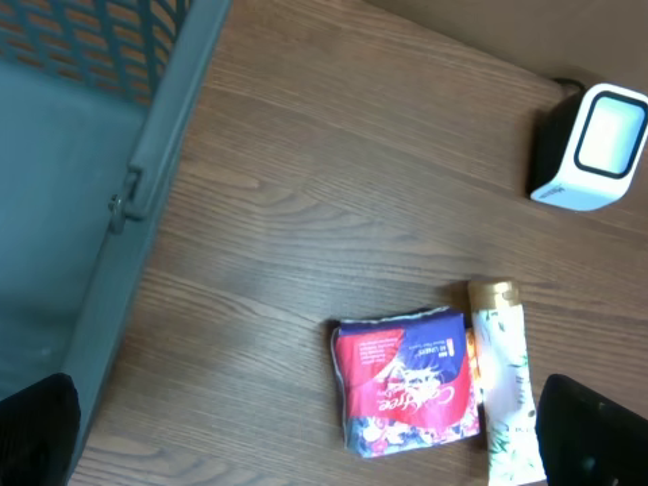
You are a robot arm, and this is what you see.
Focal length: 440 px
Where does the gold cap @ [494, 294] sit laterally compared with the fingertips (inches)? right 7.7
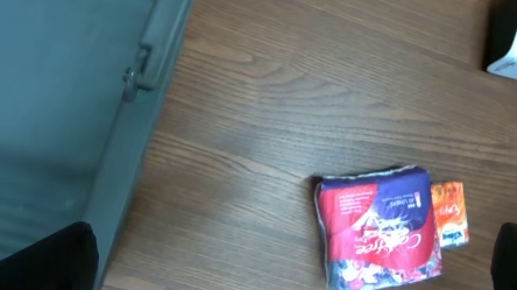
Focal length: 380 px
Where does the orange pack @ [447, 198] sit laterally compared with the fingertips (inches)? right 7.6
